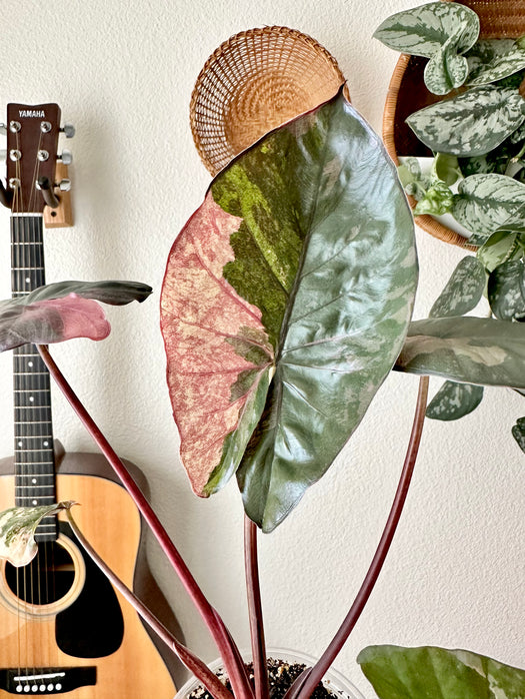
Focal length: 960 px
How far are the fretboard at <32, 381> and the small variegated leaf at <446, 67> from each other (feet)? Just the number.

2.2

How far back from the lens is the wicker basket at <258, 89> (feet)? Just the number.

4.5

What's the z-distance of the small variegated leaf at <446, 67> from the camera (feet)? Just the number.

3.9

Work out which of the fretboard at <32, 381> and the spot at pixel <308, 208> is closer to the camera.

spot at pixel <308, 208>

